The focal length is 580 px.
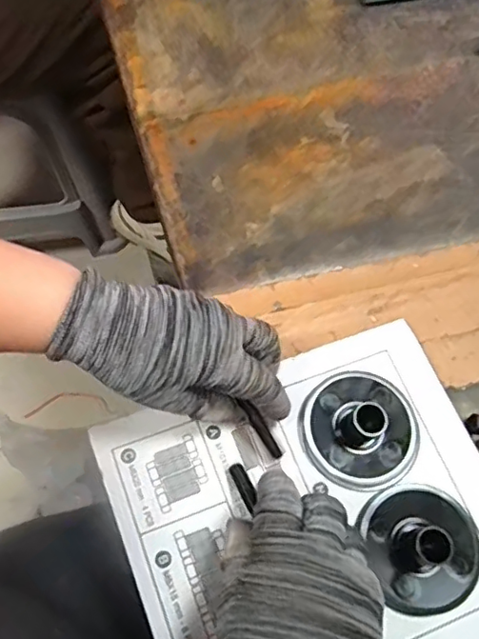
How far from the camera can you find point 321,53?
52.5cm

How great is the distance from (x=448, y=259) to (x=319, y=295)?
0.105m

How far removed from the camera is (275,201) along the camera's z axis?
0.453 metres

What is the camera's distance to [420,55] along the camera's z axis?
1.750 feet

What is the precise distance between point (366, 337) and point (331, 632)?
19.6cm

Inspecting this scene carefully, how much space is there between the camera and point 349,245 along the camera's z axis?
0.443 metres

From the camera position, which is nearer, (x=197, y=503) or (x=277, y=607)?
(x=277, y=607)

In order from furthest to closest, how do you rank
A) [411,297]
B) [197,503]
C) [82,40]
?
[82,40], [411,297], [197,503]

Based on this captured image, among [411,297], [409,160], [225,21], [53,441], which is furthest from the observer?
[53,441]

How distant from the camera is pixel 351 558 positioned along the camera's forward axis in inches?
11.09

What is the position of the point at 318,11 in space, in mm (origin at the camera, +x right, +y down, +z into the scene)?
(73, -285, 552)

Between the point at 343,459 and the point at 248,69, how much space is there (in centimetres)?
34.5

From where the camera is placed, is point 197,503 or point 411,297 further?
point 411,297

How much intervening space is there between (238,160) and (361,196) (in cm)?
10.1

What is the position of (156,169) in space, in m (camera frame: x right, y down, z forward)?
(-0.065, -0.117, 0.454)

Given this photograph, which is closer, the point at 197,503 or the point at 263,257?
the point at 197,503

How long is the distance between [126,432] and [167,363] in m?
0.085

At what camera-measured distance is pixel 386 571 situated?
0.338 m

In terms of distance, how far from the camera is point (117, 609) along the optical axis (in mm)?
394

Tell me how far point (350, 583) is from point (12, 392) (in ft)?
3.184

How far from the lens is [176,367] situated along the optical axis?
0.298m

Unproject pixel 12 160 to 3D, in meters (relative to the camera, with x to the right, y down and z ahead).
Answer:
(-0.551, -0.385, 1.396)

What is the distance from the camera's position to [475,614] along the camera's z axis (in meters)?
0.336
